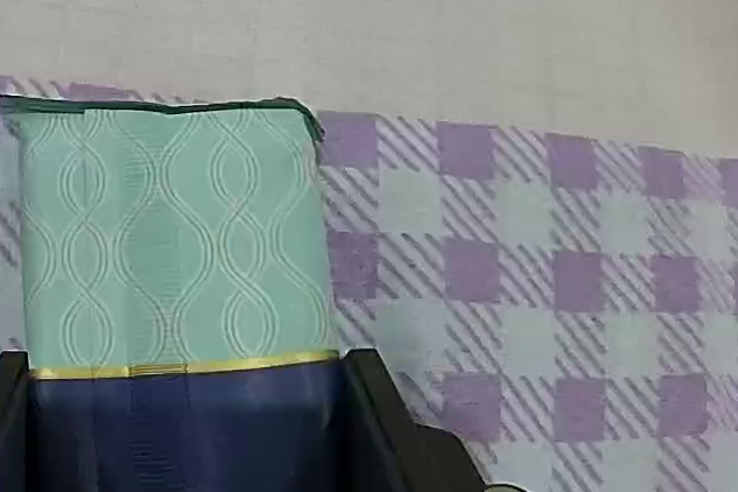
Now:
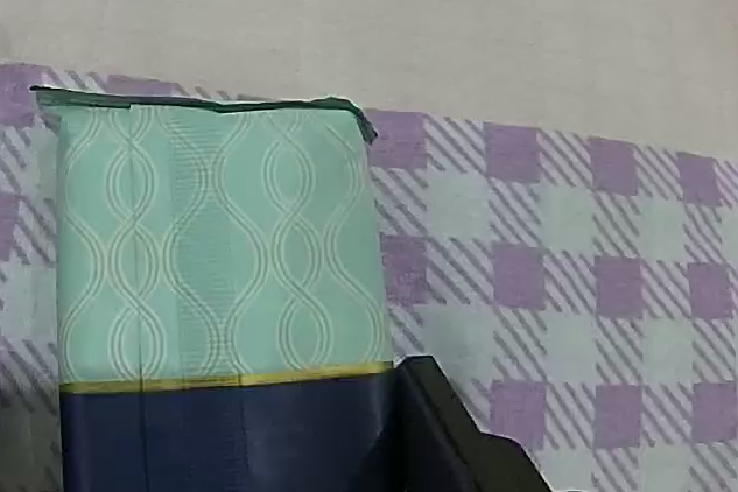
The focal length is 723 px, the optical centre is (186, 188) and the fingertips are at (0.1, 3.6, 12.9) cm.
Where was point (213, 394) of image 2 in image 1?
[159, 382]
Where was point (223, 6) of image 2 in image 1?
[181, 16]
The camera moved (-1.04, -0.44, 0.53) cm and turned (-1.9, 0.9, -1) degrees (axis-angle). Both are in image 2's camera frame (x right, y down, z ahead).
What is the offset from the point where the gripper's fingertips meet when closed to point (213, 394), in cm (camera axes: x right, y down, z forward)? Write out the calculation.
In image 1: (159, 382)
Lens distortion: small
With the camera's turn undone = (159, 382) rotated by (1.9, -0.9, 1) degrees = (145, 356)
Parallax in x = 145 - 213 = -68 px
Pixels from centre = 145 - 186 = -41 px
Depth = (focal length * move right - pixels from centre * move ahead) / parallax = (723 * (-1.04) - (-41) * 0.53) / (-68) = (-751.92 - (-21.73)) / (-68) = -730.19 / (-68) = 10.7 cm
Right of the camera = (x - centre x) * depth / focal length = (213 - 186) * 10.7 / 723 = 0.4 cm
Down from the camera = (y - centre y) * depth / focal length = (394 - 188) * 10.7 / 723 = 3.0 cm
From the fingertips = (right, down, depth) - fingertips = (0.4, 3.0, 10.7) - (0.1, 3.6, 12.9) = (0.3, -0.6, -2.2) cm
If I closed now, would that point be between the fingertips? maybe
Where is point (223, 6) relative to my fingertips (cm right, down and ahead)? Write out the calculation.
In image 1: (181, 16)
Lens distortion: small
With the camera's turn undone = (181, 16) rotated by (1.9, -0.9, 1) degrees = (173, -10)
Parallax in x = 173 - 223 = -50 px
Pixels from centre = 173 - 186 = -13 px
Depth = (focal length * move right - pixels from centre * move ahead) / parallax = (723 * (-1.04) - (-13) * 0.53) / (-50) = (-751.92 - (-6.89)) / (-50) = -745.03 / (-50) = 14.9 cm
Right of the camera = (x - centre x) * depth / focal length = (223 - 186) * 14.9 / 723 = 0.8 cm
Down from the camera = (y - centre y) * depth / focal length = (6 - 188) * 14.9 / 723 = -3.8 cm
From the fingertips = (right, down, depth) - fingertips = (0.8, -3.8, 14.9) - (0.1, 3.6, 12.9) = (0.7, -7.4, 2.0) cm
If I closed now, would that point be between the fingertips? no
